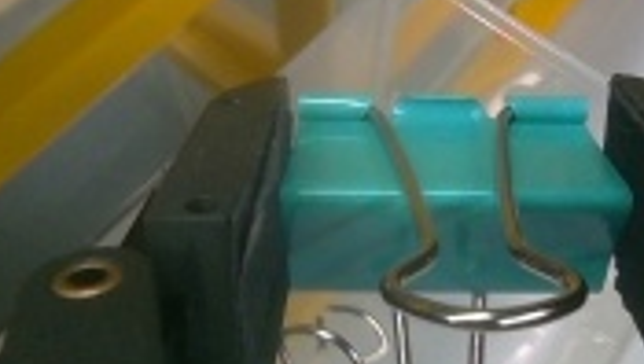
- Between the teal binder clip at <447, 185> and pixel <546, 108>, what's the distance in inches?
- It comes to 0.9 inches.
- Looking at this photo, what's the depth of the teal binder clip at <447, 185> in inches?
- Somewhere near 3.6 inches.
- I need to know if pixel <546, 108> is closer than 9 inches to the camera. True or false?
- True
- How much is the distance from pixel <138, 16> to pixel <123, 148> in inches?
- Best guess: 8.3 inches.
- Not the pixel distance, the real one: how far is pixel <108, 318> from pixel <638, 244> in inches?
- About 2.3 inches, straight-line.
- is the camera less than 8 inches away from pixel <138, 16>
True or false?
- True
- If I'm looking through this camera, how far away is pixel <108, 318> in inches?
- Its depth is about 2.6 inches.
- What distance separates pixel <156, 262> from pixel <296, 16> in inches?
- About 4.7 inches.
